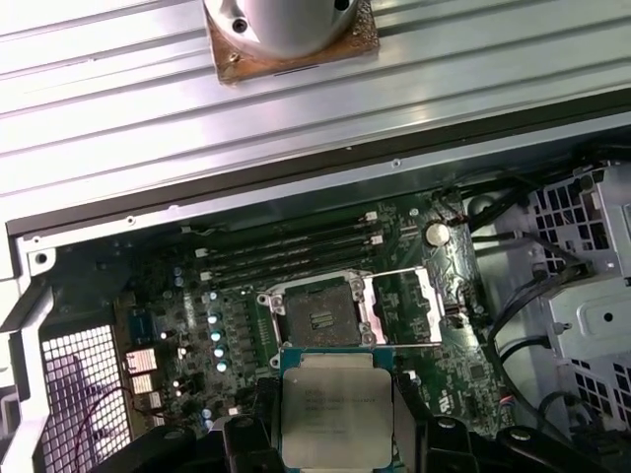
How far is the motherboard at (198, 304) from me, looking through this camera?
Approximately 342 mm.

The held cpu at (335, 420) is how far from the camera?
Approximately 150 mm.

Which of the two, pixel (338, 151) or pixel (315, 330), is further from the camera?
Pixel (315, 330).

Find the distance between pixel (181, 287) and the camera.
Approximately 343 mm.

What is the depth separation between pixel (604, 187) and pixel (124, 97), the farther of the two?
Approximately 115 mm.

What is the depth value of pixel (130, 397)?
Approximately 310 mm.

